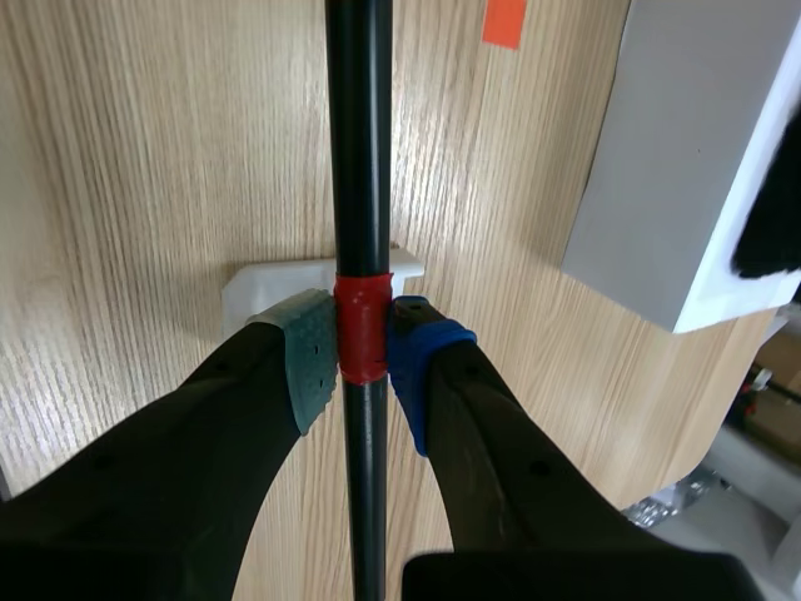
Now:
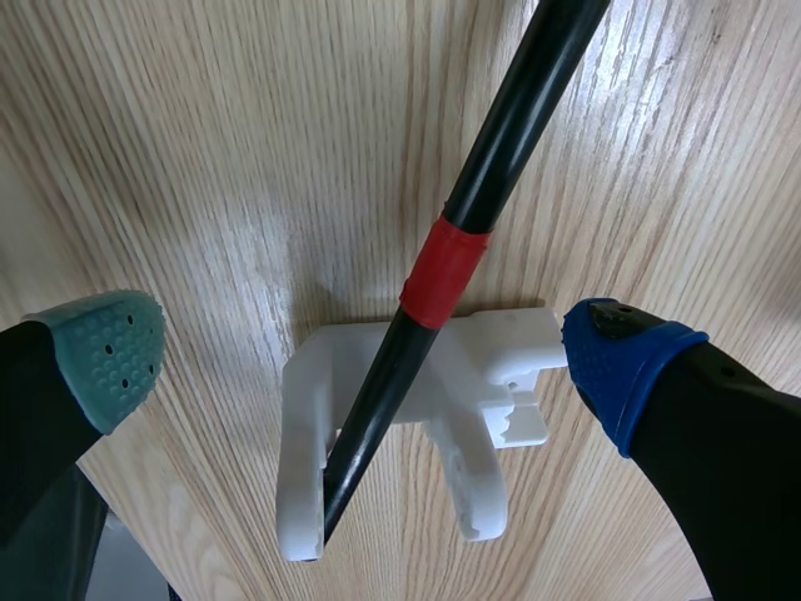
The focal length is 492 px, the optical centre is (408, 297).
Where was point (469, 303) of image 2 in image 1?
hidden
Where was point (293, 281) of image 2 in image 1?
[226, 225]
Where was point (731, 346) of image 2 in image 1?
[518, 281]
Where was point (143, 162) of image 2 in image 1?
[126, 121]
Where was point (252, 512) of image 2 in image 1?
hidden
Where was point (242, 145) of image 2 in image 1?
[201, 115]
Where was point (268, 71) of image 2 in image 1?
[225, 66]
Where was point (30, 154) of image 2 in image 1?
[36, 108]
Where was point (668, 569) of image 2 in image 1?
hidden
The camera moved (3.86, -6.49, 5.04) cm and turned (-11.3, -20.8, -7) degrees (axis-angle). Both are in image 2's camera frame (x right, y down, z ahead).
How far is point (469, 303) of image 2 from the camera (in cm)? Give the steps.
Same point in image 1: hidden, so can't triangulate
Depth ≈ 15.4 cm
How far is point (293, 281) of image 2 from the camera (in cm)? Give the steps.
Same point in image 1: (226, 225)
Lens distortion: small
Without the rotation = (226, 225) rotated by (11.3, 20.8, 7) degrees = (424, 118)
Disparity in y = 118 − 281 = -163 px
Pixels from centre = 118 − 297 = -179 px
Depth = (focal length × move down − pixels from centre × move ahead) / disparity = (492 × (-6.49) − (-179) × 5.04) / (-163) = (-3193.08 − (-902.16)) / (-163) = -2290.92 / (-163) = 14.1 cm
